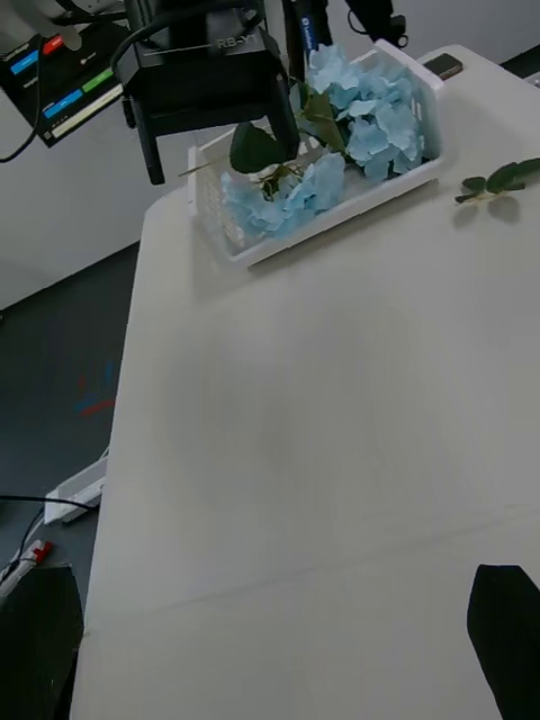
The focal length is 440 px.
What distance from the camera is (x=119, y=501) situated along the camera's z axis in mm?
516

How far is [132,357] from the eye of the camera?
68.4cm

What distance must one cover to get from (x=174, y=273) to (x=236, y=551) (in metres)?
0.51

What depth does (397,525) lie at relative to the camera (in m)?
0.36

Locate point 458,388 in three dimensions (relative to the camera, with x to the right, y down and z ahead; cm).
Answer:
(18.2, 2.5, 41.3)

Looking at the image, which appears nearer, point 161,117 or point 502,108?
point 161,117

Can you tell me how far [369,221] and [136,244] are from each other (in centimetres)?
232.4

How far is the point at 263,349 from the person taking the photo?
1.849 ft

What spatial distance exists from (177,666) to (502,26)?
9.239 feet

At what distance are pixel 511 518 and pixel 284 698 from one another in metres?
0.22

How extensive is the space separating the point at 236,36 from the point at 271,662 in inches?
18.56

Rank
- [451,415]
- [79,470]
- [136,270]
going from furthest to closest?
[79,470]
[136,270]
[451,415]

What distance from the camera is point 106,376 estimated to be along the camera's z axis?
2.01 metres

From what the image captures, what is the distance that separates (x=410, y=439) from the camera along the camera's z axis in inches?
15.94

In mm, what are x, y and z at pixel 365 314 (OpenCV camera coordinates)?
(119, -56, 523)

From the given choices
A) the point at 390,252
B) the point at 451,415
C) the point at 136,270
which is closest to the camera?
the point at 451,415

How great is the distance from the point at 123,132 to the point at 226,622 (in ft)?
7.85

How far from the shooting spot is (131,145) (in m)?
2.27

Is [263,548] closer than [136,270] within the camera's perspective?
Yes

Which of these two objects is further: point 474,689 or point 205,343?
point 205,343

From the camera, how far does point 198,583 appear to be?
16.22 inches

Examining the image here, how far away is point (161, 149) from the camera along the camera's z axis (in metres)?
2.23

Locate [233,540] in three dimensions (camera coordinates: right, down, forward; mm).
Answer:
(-30, 171, 422)
